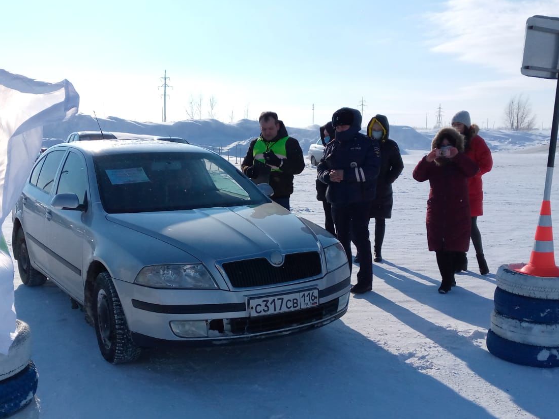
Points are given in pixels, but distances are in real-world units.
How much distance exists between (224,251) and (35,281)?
334cm

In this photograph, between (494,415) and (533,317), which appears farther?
(533,317)

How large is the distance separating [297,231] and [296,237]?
127mm

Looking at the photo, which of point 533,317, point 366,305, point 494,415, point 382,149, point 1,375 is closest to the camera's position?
point 1,375

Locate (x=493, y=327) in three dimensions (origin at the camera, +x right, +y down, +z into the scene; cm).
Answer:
(162, 90, 432)

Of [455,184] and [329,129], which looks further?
[329,129]

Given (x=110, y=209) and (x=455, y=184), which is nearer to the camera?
(x=110, y=209)

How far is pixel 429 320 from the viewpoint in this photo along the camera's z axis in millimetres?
5126

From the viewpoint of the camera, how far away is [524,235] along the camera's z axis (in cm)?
913

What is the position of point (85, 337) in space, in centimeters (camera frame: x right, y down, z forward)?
(-161, 107, 455)

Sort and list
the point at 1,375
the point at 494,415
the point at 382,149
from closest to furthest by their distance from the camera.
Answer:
the point at 1,375, the point at 494,415, the point at 382,149

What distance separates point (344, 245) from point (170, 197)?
2052 millimetres

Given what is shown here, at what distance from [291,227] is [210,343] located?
115 cm

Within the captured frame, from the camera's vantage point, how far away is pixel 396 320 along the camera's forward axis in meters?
5.10

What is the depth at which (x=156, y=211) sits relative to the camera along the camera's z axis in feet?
14.4

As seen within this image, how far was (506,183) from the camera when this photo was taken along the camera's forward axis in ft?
63.0

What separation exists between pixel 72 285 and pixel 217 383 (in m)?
1.62

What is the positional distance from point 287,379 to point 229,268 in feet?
2.89

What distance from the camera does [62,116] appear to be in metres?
2.73

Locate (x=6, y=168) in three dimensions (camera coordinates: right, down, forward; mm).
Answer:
(-1287, -195, 2609)

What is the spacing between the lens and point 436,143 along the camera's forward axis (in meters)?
5.80

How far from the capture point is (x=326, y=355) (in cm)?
426

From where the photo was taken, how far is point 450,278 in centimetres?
600
